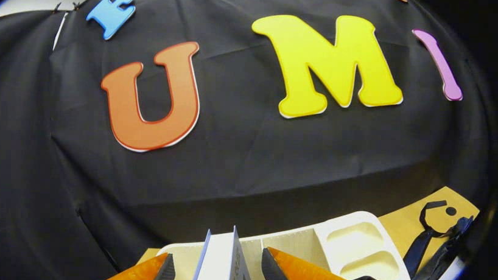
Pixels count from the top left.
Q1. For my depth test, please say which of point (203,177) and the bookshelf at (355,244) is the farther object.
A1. point (203,177)

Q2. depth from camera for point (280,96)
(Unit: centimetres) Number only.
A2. 41.7

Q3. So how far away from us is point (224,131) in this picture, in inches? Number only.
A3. 16.7

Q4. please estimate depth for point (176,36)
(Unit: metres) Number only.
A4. 0.414

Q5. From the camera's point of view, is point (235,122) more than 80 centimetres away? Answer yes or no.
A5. no

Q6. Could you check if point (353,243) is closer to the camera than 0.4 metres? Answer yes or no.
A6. yes

